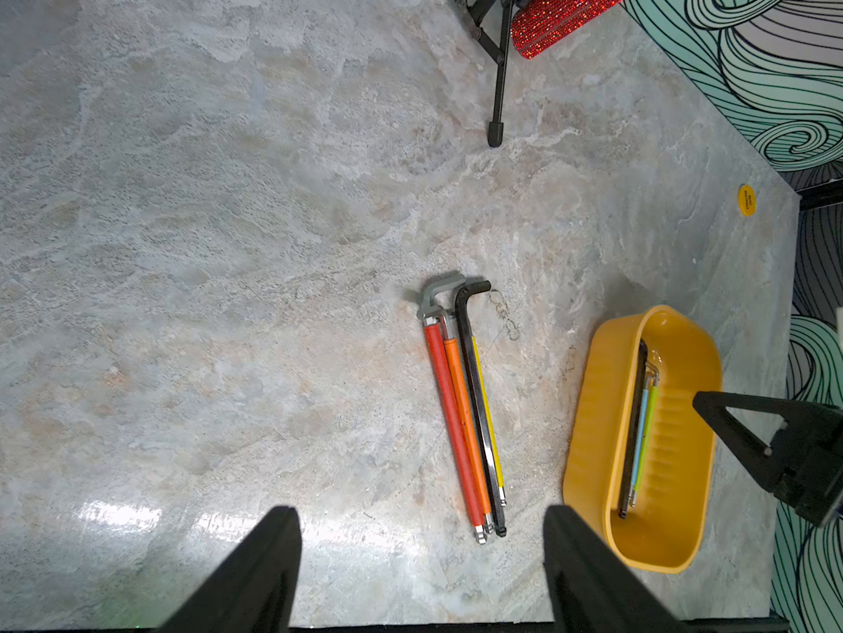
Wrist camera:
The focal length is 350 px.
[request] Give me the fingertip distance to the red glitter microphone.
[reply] 38.2 cm
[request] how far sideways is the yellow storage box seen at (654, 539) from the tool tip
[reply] Right by 25.8 cm
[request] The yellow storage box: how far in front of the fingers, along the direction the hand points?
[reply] 18.5 cm
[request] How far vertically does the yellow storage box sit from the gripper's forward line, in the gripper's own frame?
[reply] Down by 29.0 cm
